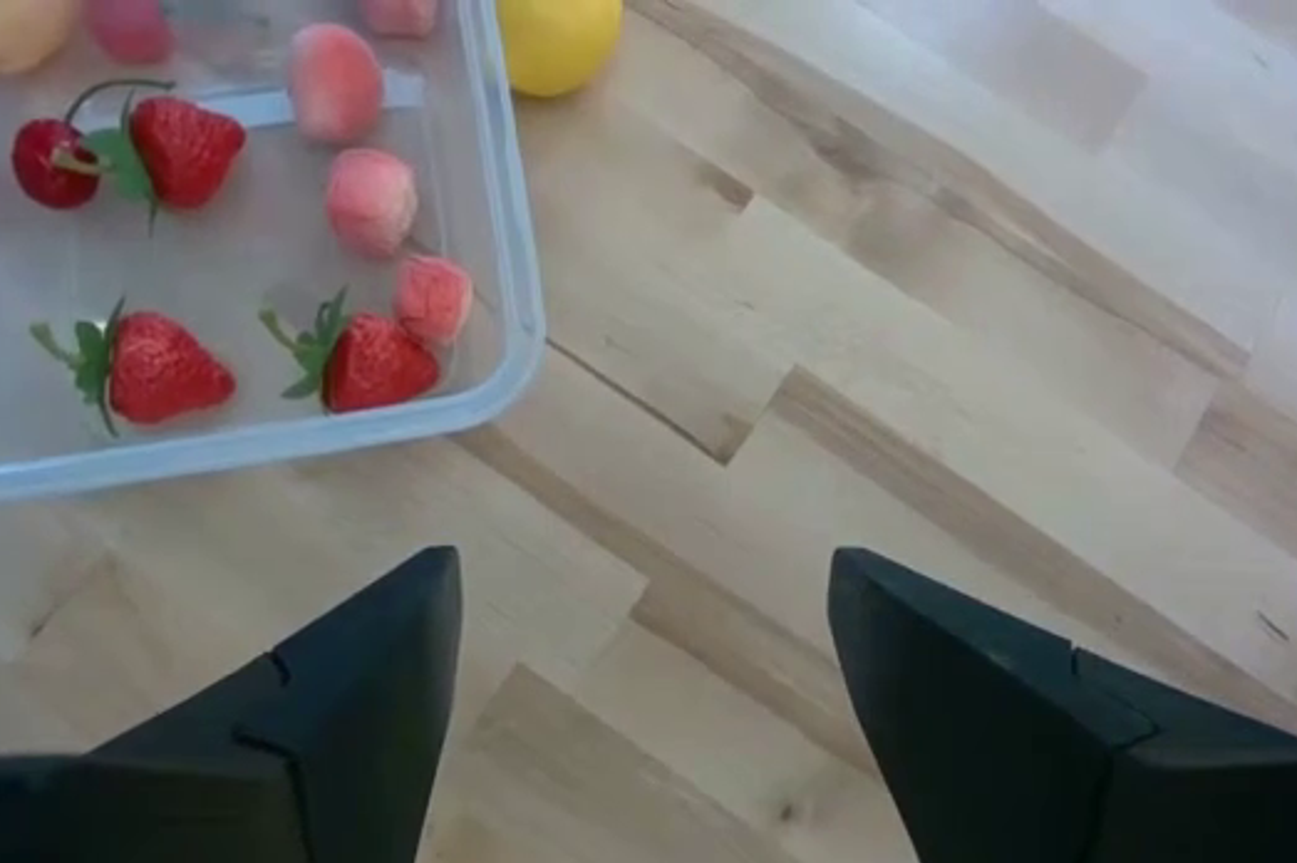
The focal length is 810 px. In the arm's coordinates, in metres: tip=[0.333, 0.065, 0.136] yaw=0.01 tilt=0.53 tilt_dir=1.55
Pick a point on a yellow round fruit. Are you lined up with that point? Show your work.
Yellow round fruit: at (559, 38)
Going straight down, the gripper lands at: (617, 584)
Error right in the image ≈ -0.020 m
Error up in the image ≈ 0.169 m
Image right, in the arm's axes = (cos(yaw), sin(yaw)) = (cos(0.01), sin(0.01)) = (1.000, 0.010)
Image up, in the arm's axes = (-sin(yaw), cos(yaw)) = (-0.010, 1.000)
Move = error right × image right + error up × image up = -0.020 × (1.000, 0.010) + 0.169 × (-0.010, 1.000) = (-0.022, 0.169) m
Target = tip + move = (0.333, 0.065) + (-0.022, 0.169) = (0.311, 0.234) m
Length of the move = √((-0.022)² + 0.169²) = 0.170 m
Lined up (within 0.02 m)? 0.170 ≥ 0.02, so no
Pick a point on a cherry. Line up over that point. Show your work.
Cherry: at (53, 162)
Going straight down, the gripper lands at: (617, 584)
Error right in the image ≈ -0.172 m
Error up in the image ≈ 0.124 m
Image right, in the arm's axes = (cos(yaw), sin(yaw)) = (cos(0.01), sin(0.01)) = (1.000, 0.010)
Image up, in the arm's axes = (-sin(yaw), cos(yaw)) = (-0.010, 1.000)
Move = error right × image right + error up × image up = -0.172 × (1.000, 0.010) + 0.124 × (-0.010, 1.000) = (-0.173, 0.122) m
Target = tip + move = (0.333, 0.065) + (-0.173, 0.122) = (0.160, 0.187) m
Length of the move = √((-0.173)² + 0.122²) = 0.212 m
Lined up already (within 0.02 m)? 0.212 ≥ 0.02, so no
